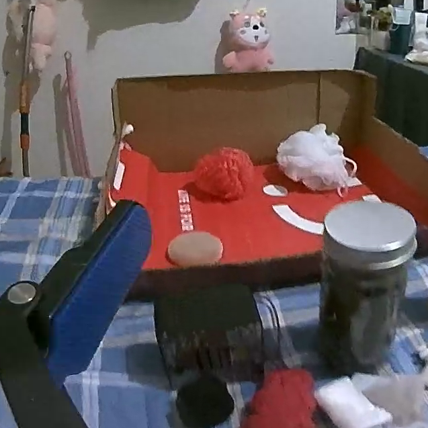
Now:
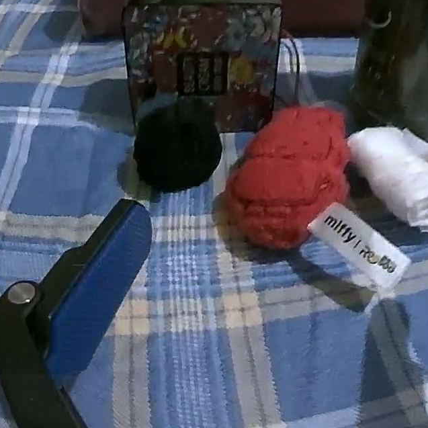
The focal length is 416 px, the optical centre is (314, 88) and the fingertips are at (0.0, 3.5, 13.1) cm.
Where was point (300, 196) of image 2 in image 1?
out of view
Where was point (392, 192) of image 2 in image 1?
[344, 427]
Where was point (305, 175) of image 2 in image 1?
[288, 425]
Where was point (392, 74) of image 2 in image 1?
[346, 325]
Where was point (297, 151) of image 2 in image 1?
[282, 410]
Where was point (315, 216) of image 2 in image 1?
out of view
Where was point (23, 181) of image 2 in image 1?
[102, 427]
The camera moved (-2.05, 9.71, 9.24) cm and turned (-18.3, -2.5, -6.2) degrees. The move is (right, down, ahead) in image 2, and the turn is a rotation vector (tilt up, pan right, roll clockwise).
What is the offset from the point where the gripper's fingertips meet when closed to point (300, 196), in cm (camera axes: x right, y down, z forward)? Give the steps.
Same point in image 1: out of view, so can't triangulate
Depth ≈ 13.7 cm
Right of the camera = (x − centre x) × depth / focal length = (300 − 314) × 13.7 / 416 = -0.5 cm
Down from the camera = (y − centre y) × depth / focal length = (196 − 88) × 13.7 / 416 = 3.6 cm
Offset = (right, down, depth) − fingertips = (-0.5, 3.6, 13.7) − (0.0, 3.5, 13.1) = (-0.5, 0.1, 0.6) cm
Would the fingertips close on that exact spot? maybe
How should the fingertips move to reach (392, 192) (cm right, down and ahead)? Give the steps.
Same point in image 1: (344, 427)
Lens distortion: too large to triangulate
Depth ≈ 15.0 cm
Right of the camera ≈ 2.9 cm
Down from the camera ≈ 3.9 cm
Offset = (right, down, depth) − fingertips = (2.9, 3.9, 15.0) − (0.0, 3.5, 13.1) = (2.9, 0.4, 1.9) cm
Would the fingertips close on that exact spot? no
